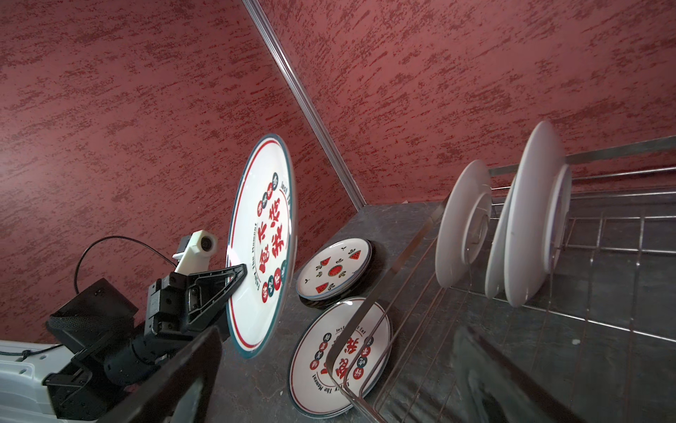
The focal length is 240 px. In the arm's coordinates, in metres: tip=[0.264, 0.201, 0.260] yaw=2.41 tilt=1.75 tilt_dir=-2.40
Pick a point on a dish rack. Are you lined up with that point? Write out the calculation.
Dish rack: pixel (603, 234)
Spot straight below the gripper: below the image
Offset right in the image: about 0.306 m
Offset up in the image: about 0.231 m
Image right, in the arm's axes = (cos(yaw), sin(yaw)) = (cos(2.41), sin(2.41)) = (-0.744, 0.668)
Image up, in the arm's axes = (-sin(yaw), cos(yaw)) = (-0.668, -0.744)
Move = offset right * image right + offset up * image up = 0.306 * (-0.744, 0.668) + 0.231 * (-0.668, -0.744) = (-0.382, 0.033) m
New position = tip + move = (0.264, 0.201) + (-0.382, 0.033) = (-0.118, 0.234) m
Length of the move = sqrt((-0.382)^2 + 0.033^2) = 0.383 m
Lined up (within 0.02 m)? 0.383 >= 0.02, so no
